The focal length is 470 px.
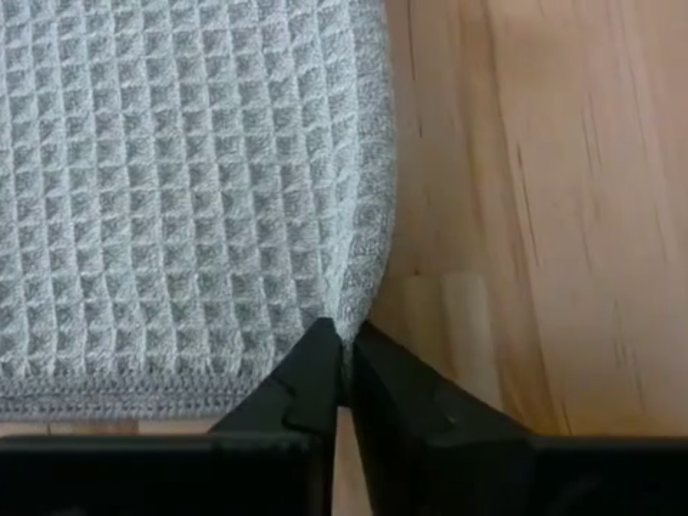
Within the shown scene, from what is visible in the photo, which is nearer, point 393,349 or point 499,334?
point 393,349

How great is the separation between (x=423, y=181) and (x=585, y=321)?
0.05 meters

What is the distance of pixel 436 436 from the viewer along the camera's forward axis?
58 millimetres

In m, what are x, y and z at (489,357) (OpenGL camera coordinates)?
(0.034, -0.023, -0.112)

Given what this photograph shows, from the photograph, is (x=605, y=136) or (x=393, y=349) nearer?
(x=393, y=349)

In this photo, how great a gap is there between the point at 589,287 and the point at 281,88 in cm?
8.8

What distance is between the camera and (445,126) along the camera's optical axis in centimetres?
11.6

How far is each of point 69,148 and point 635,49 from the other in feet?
0.46

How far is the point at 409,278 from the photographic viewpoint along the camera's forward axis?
0.373 feet

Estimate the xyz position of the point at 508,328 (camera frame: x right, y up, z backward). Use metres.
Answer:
(0.038, -0.017, -0.112)

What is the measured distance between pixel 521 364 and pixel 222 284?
0.07 meters

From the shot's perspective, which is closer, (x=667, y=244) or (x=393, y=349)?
(x=393, y=349)

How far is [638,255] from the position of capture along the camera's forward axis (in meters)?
0.11

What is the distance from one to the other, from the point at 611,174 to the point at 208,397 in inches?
4.25

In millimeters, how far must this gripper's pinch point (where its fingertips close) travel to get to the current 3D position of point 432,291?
23

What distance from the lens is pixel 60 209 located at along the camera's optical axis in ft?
0.36

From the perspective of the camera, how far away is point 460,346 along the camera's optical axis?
0.11 m

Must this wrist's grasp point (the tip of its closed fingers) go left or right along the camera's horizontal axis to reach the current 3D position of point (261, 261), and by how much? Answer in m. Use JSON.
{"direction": "left", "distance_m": 0.021}

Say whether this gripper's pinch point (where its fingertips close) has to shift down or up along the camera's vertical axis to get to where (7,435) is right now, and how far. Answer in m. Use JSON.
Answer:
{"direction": "down", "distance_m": 0.026}

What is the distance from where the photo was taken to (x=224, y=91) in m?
0.11

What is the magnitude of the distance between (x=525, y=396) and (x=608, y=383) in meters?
0.02

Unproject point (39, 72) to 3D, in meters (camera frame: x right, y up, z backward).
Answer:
(-0.079, 0.048, -0.114)

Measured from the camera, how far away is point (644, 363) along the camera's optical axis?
0.11m

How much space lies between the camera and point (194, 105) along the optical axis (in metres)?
0.11

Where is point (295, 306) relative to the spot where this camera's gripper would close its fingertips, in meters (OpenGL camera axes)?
(-0.013, 0.009, 0.003)
